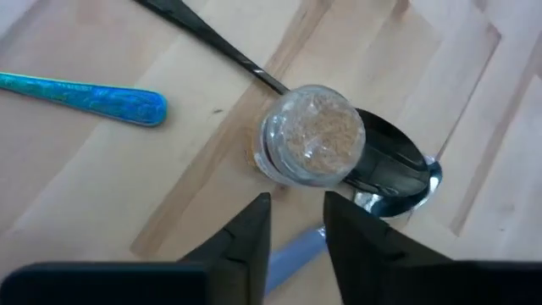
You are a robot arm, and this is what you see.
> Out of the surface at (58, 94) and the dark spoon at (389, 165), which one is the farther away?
The dark spoon at (389, 165), I'd say.
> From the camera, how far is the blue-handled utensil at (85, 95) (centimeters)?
The camera is 12.2 cm from the blue-handled utensil at (85, 95).
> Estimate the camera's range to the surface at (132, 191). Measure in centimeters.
I'd say 12.9 cm.
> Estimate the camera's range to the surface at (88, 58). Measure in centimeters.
12.5 cm or so.
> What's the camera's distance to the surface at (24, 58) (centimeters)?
Close to 11.8 cm.
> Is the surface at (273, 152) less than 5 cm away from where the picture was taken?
no
